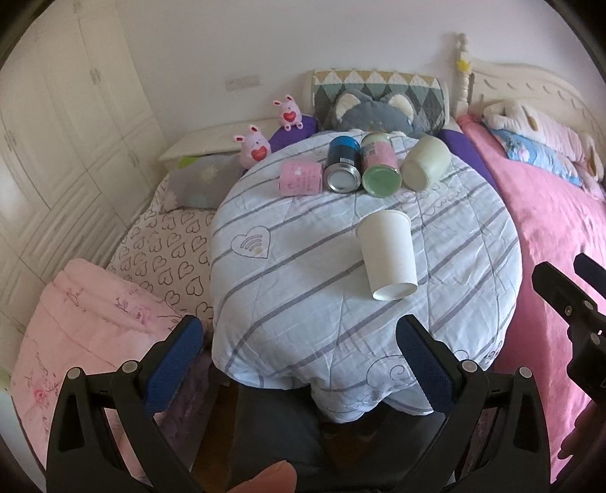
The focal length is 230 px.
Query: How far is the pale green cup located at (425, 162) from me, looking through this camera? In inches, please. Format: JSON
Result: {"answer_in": 13}
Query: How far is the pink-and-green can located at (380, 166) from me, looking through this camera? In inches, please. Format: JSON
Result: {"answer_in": 13}
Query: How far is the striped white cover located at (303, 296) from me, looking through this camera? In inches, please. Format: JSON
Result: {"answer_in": 11}
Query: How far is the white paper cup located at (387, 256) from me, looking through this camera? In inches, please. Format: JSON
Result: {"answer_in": 9}
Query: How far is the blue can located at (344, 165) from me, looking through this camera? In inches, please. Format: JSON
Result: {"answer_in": 14}
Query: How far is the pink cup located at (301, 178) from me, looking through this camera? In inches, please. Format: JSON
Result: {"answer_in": 14}
